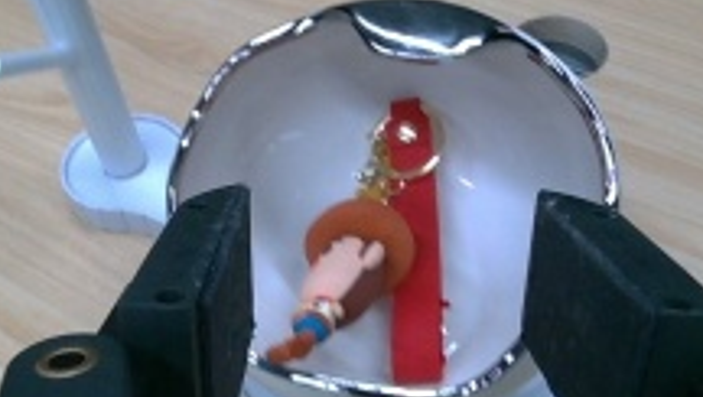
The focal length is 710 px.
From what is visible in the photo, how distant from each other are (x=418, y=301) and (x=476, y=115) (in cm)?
7.2

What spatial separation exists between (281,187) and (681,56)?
22.5 cm

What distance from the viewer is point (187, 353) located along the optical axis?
7.3 centimetres

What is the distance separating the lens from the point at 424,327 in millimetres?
240

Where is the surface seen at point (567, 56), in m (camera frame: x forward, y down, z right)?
(0.371, -0.073, 0.112)

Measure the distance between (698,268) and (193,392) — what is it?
0.872ft

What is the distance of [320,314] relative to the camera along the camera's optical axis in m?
0.208

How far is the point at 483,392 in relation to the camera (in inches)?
7.39

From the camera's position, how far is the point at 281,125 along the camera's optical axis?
26.4 cm

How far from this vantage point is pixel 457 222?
27.1 centimetres

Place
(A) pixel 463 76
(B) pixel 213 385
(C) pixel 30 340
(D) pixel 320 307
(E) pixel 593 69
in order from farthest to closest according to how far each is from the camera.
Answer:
(E) pixel 593 69, (C) pixel 30 340, (A) pixel 463 76, (D) pixel 320 307, (B) pixel 213 385

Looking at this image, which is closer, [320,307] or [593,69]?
[320,307]

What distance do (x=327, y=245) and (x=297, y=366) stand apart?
0.042 m

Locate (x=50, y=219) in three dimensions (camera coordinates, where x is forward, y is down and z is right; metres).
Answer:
(0.316, 0.010, -0.136)

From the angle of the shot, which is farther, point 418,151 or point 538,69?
point 418,151

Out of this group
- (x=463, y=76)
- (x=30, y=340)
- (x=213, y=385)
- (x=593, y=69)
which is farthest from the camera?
(x=593, y=69)

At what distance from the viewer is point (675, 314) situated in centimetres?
7.3

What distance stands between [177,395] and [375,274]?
15.6cm

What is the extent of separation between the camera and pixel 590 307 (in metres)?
0.087

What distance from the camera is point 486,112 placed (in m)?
0.258

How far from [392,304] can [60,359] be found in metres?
0.184

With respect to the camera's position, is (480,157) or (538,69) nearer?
(538,69)

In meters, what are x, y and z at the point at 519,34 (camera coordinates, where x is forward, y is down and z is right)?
(0.208, -0.048, 0.049)
